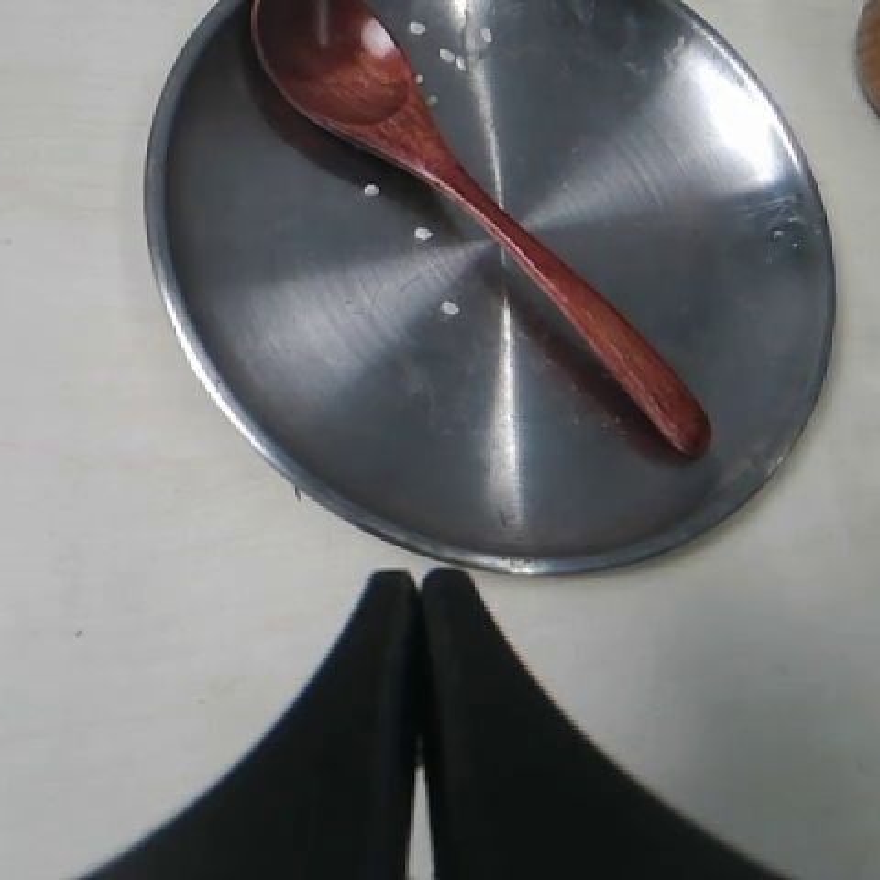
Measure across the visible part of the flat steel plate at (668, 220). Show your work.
Real size ~ 19.8 cm
Edges: (160, 286), (835, 286)
Size in pixels = 835 - 160 = 675 px
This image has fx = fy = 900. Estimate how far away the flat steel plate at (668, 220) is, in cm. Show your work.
Distance from the camera = focal length * real size / size in pixels = 900 * 19.8 / 675 = 26.4 cm
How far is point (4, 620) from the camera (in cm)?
20.6
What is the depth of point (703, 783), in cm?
23.3
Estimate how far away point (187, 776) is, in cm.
20.5
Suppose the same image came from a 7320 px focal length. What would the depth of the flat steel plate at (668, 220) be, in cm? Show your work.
Distance from the camera = focal length * real size / size in pixels = 7320 * 19.8 / 675 = 214.7 cm
